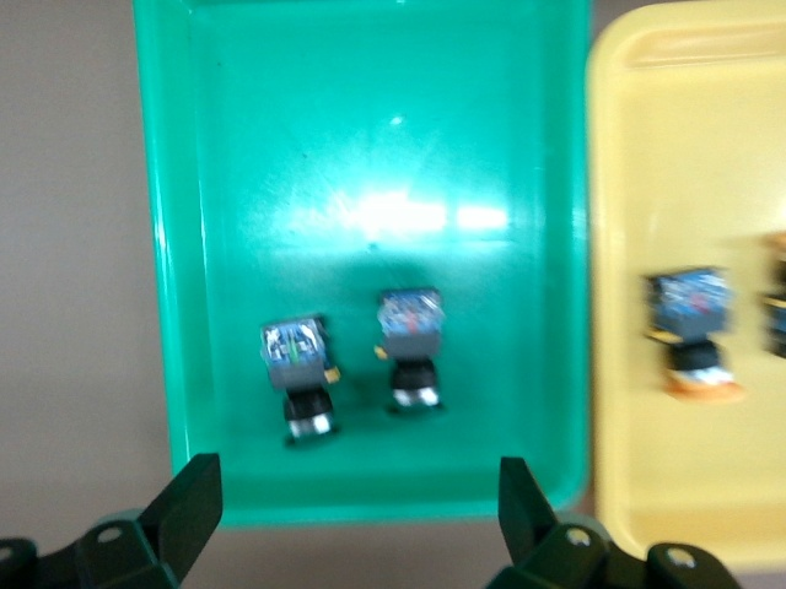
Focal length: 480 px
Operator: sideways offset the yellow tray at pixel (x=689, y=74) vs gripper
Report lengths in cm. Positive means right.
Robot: 19.1
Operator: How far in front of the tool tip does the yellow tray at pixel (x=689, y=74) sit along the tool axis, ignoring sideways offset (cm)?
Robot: 14.3
